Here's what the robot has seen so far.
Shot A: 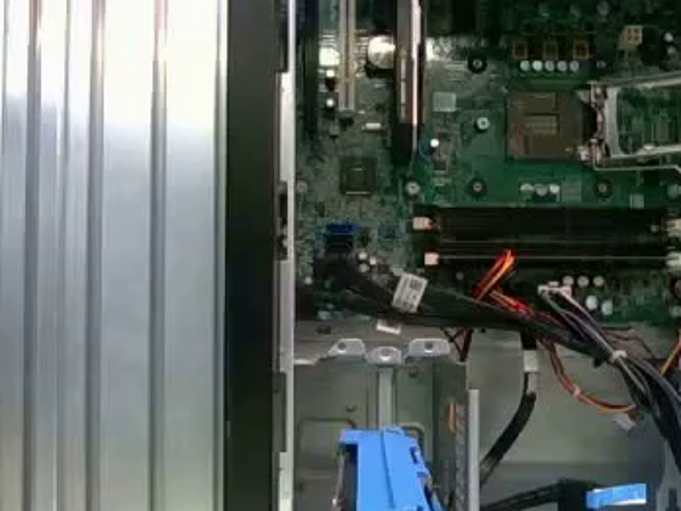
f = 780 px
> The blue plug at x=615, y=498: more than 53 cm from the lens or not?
No.
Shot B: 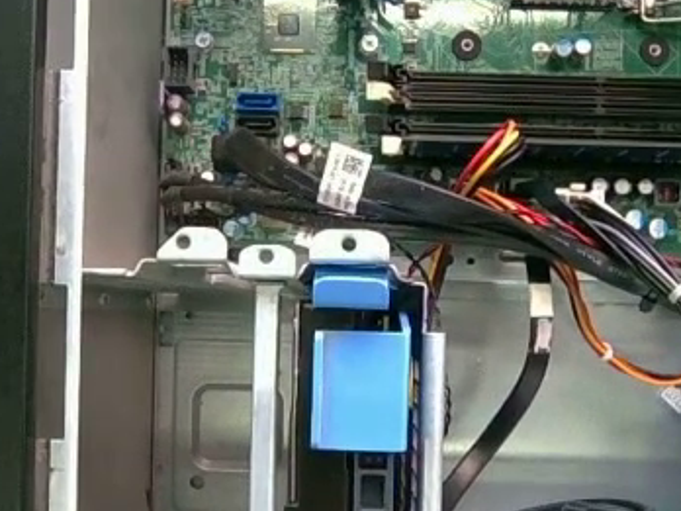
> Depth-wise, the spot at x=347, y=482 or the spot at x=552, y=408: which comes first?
Should be the spot at x=347, y=482.
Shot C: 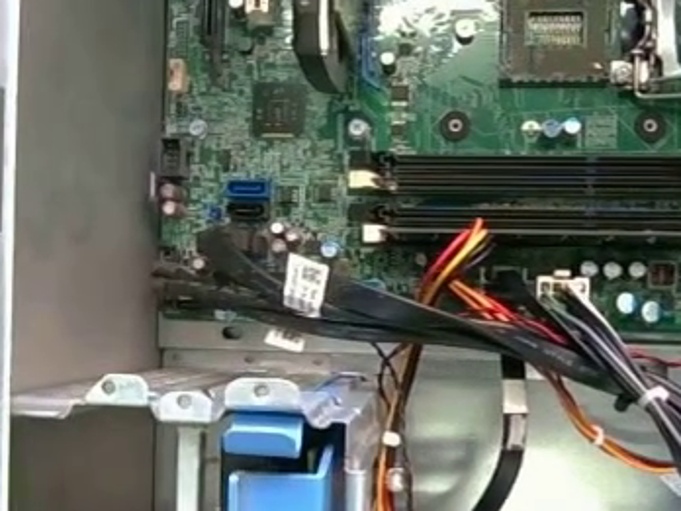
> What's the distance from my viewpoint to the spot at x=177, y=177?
Approximately 31.9 cm.
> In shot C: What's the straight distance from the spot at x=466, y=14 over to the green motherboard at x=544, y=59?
Around 3.6 cm.
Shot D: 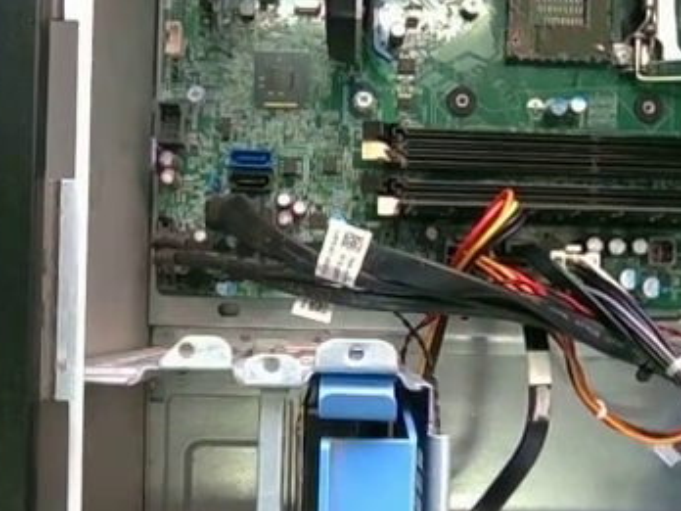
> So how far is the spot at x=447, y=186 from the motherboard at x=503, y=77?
I'd say 5.3 cm.
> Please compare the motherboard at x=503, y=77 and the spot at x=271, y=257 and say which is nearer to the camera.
The spot at x=271, y=257 is in front.
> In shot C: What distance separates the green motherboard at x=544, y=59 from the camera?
Roughly 31.0 cm from the viewpoint.
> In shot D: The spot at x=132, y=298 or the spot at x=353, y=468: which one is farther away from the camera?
Probably the spot at x=132, y=298.
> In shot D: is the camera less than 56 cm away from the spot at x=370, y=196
Yes.
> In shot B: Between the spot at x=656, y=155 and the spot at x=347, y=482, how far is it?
Roughly 19.1 cm in a straight line.
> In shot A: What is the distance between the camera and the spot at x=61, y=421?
Estimated at 47.2 cm.
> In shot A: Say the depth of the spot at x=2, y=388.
I'd estimate 47.4 cm.
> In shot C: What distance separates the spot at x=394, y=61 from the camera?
31.0 cm or so.
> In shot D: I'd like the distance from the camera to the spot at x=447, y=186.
The camera is 30.0 cm from the spot at x=447, y=186.
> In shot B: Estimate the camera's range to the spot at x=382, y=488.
Maybe 17.0 cm.
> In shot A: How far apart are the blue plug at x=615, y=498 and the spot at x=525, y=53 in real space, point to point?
Approximately 27.9 cm.
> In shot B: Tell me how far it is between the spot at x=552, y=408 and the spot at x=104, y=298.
They're about 18.6 cm apart.
